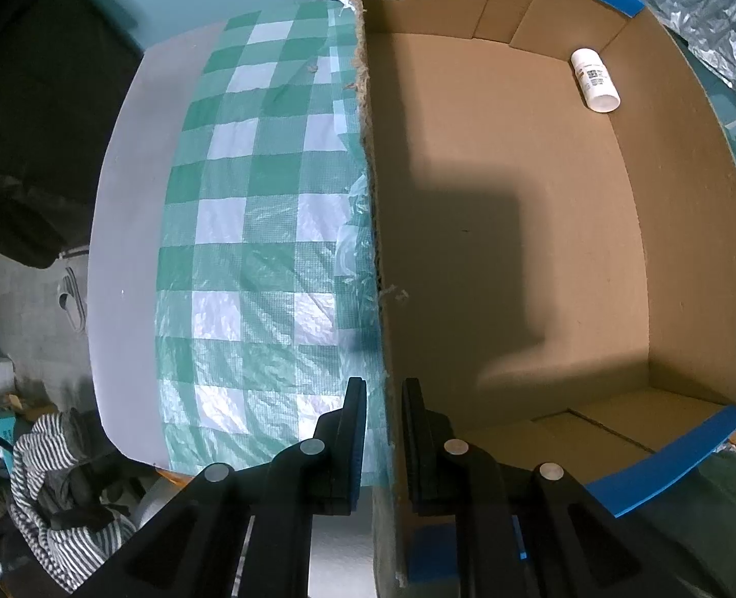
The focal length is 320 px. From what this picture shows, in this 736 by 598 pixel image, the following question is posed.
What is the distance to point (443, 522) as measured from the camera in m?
0.09

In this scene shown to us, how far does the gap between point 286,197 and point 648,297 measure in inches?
10.99

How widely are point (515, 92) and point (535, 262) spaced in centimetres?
13.5

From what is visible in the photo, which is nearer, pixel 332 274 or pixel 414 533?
pixel 414 533

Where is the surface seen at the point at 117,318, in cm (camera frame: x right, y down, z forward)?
(-18.5, 1.3, 17.7)

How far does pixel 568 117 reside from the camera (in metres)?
0.18

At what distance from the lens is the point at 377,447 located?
17.1 centimetres

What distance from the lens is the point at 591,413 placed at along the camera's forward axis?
155 millimetres

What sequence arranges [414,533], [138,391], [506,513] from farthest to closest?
[138,391] → [414,533] → [506,513]

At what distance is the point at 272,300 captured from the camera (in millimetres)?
177

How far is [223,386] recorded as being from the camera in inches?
6.89

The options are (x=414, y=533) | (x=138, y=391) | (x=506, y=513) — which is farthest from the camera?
(x=138, y=391)

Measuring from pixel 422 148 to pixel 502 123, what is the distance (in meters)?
0.07

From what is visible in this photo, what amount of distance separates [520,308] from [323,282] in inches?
4.69

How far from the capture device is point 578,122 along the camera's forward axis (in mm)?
181

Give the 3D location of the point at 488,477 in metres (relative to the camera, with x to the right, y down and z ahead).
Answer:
(0.029, 0.043, 0.062)

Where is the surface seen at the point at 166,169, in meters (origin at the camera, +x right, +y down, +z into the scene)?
(-0.148, -0.095, 0.181)

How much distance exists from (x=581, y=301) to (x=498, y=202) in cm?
8.8

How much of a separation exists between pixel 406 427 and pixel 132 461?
23.9cm

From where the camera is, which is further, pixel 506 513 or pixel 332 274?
pixel 332 274

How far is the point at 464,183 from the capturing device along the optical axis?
0.585 ft

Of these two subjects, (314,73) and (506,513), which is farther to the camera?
(314,73)

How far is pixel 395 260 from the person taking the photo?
17.7cm
